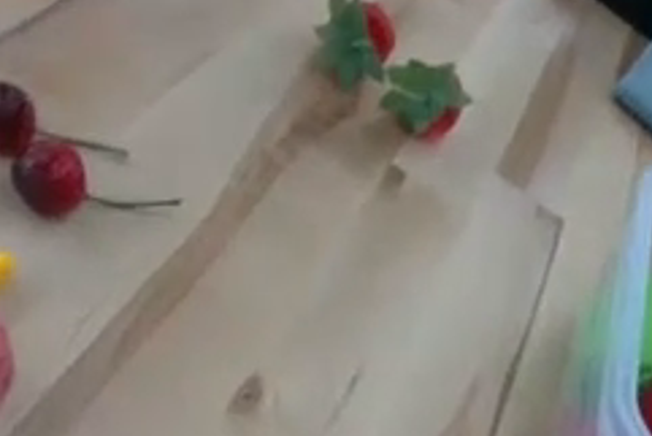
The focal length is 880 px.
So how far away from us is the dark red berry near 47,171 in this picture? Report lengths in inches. 11 in
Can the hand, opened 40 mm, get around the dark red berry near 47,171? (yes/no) Yes
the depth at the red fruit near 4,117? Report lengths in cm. 28 cm
